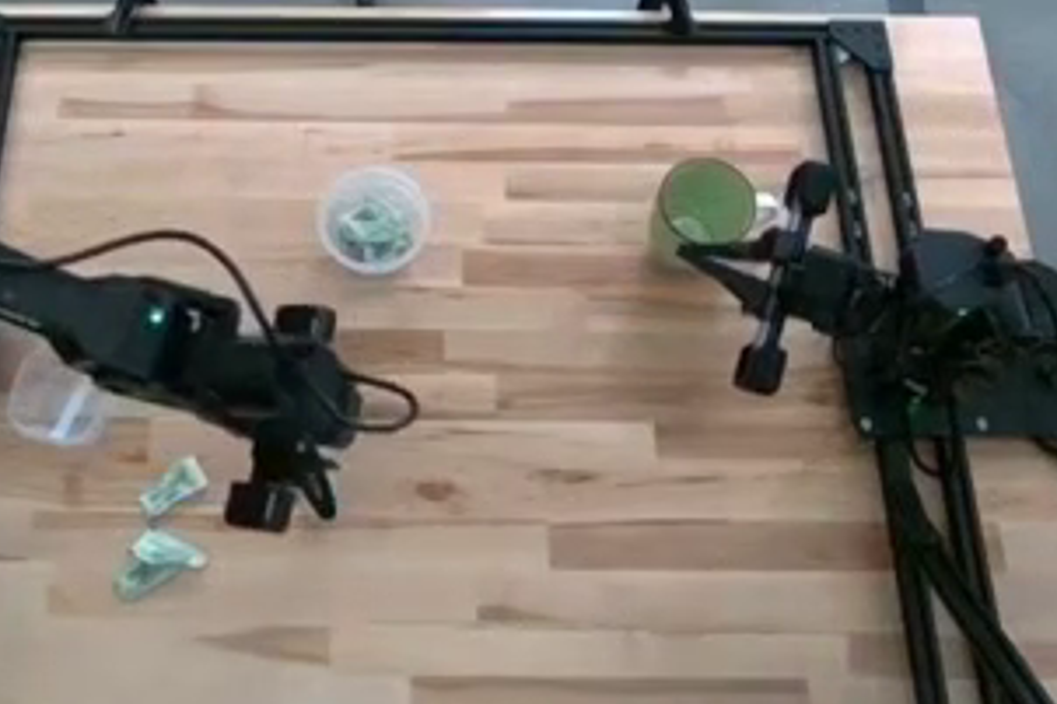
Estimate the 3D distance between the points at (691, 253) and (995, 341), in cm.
22.9
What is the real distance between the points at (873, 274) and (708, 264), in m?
0.122
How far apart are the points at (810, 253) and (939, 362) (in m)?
0.187
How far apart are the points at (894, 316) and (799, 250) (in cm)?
8.5
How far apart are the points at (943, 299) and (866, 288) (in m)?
0.077
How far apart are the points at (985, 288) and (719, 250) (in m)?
0.192
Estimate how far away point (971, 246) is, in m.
0.794
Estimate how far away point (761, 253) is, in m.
0.876
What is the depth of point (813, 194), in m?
0.867
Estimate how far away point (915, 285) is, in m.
0.804
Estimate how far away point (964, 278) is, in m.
0.782
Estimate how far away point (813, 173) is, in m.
0.868
